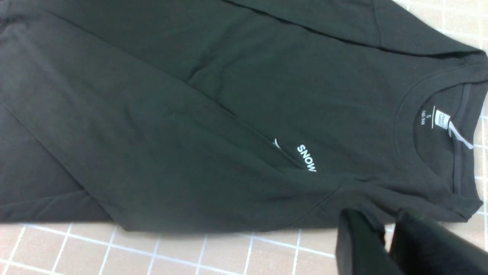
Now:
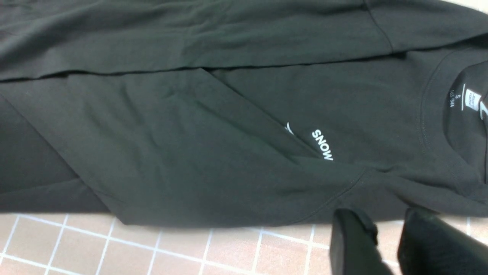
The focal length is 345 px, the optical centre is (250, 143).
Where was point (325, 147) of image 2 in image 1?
[309, 160]
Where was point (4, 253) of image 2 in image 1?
[10, 260]
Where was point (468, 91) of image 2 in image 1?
[438, 111]
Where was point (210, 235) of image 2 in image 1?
[205, 241]
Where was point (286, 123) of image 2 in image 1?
[274, 139]
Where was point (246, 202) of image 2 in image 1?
[238, 210]
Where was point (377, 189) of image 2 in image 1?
[356, 197]
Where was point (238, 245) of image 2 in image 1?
[230, 249]
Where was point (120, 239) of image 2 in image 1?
[120, 246]
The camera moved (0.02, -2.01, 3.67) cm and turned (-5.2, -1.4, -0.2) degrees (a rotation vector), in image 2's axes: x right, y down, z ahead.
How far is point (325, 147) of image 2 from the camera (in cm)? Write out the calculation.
In image 1: (309, 160)
Lens distortion: small
Corrected for the turn = (309, 160) rotated by (5.2, 1.4, 0.2) degrees = (318, 129)
Disparity in y = 129 − 147 = -18 px
Pixels from centre = 129 − 143 = -14 px
Depth = (focal length × move down − pixels from centre × move ahead) / disparity = (345 × (-2.01) − (-14) × 3.67) / (-18) = (-693.45 − (-51.38)) / (-18) = -642.07 / (-18) = 35.7 cm
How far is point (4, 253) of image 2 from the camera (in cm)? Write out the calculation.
In image 1: (10, 260)
Lens distortion: small
Corrected for the turn = (10, 260) rotated by (5.2, 1.4, 0.2) degrees = (28, 224)
Disparity in y = 224 − 253 = -29 px
Pixels from centre = 224 − 143 = 81 px
Depth = (focal length × move down − pixels from centre × move ahead) / disparity = (345 × (-2.01) − 81 × 3.67) / (-29) = (-693.45 − 297.27) / (-29) = -990.72 / (-29) = 34.2 cm
